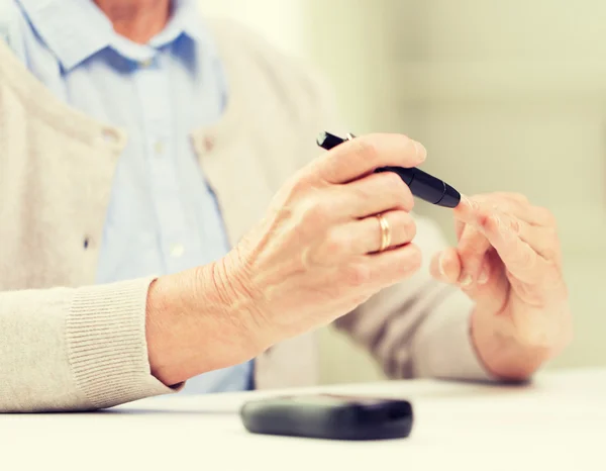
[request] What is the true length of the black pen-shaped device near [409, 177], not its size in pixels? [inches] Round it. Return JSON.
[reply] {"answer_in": 4}
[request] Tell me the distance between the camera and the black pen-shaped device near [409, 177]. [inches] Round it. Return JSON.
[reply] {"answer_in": 27}
